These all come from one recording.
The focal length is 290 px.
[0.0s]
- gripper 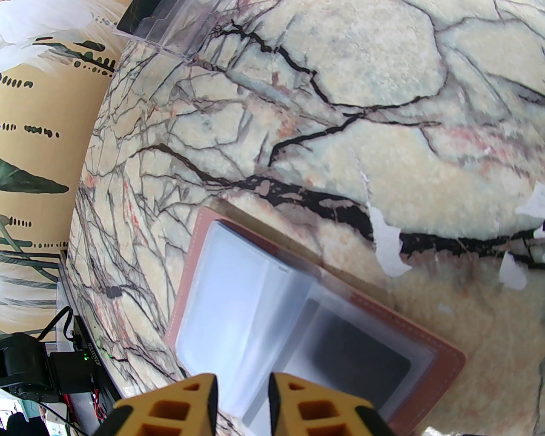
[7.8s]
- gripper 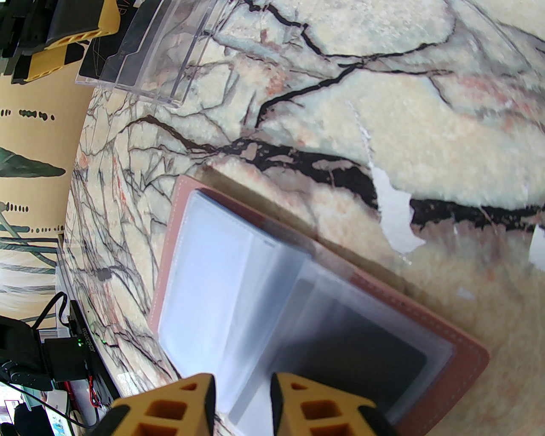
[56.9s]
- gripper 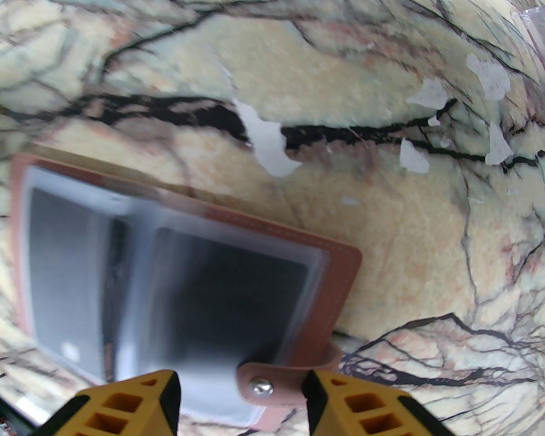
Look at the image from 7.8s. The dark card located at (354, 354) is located 3 cm from the end effector's fingertips.
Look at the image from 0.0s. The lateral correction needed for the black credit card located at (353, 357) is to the right.
